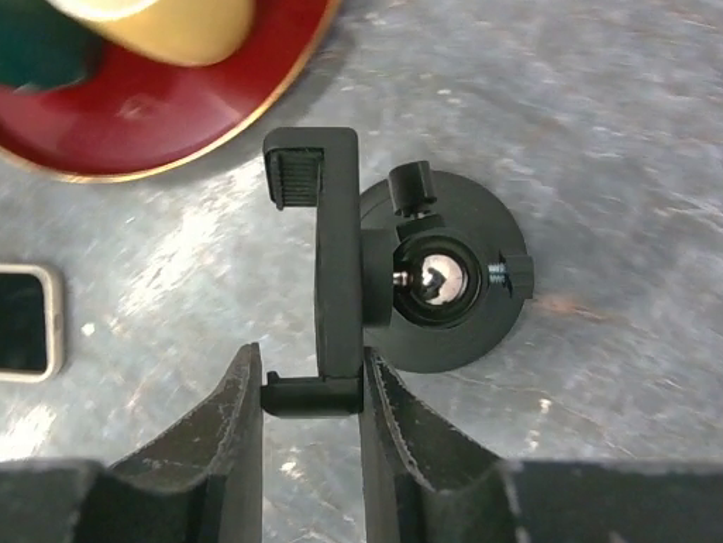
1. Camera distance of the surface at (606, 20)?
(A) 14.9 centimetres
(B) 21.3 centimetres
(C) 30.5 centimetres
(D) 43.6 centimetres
C
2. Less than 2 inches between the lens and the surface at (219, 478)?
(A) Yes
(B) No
B
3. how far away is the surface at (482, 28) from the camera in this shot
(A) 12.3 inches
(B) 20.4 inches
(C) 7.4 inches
A
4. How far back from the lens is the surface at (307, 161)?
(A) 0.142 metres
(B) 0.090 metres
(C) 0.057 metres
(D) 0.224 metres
A
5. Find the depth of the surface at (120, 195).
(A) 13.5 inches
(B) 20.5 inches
A
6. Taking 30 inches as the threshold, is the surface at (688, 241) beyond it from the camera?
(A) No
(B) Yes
A
